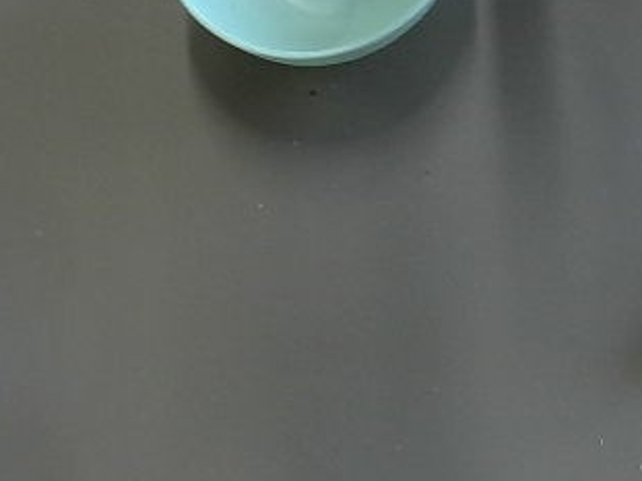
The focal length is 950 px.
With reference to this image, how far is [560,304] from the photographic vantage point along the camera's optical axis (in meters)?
0.411

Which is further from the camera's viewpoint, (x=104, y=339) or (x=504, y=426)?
(x=104, y=339)

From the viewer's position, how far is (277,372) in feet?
1.406

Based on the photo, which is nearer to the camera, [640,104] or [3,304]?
[640,104]

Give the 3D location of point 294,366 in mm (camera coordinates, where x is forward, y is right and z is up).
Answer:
(428, -12, -57)

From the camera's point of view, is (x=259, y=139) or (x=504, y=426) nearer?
(x=504, y=426)

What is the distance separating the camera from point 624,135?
41.6 cm

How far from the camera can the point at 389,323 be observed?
0.423 meters

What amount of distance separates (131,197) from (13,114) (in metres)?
0.076

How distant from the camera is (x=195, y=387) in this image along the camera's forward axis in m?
0.434

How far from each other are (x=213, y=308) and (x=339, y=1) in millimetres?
152

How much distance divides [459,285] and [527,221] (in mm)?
41

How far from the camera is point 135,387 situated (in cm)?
43.9

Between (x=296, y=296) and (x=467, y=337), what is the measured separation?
0.258 ft

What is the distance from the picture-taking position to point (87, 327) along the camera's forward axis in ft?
1.468

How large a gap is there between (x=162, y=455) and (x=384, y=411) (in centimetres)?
10.4

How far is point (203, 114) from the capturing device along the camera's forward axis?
45.2cm

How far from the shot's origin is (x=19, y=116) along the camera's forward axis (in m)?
0.469

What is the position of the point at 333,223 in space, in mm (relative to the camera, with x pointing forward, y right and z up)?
(434, 6, 7)

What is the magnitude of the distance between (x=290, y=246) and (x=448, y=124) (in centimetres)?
9.0

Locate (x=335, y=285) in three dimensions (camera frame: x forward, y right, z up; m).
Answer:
(0.429, 0.006, -0.020)
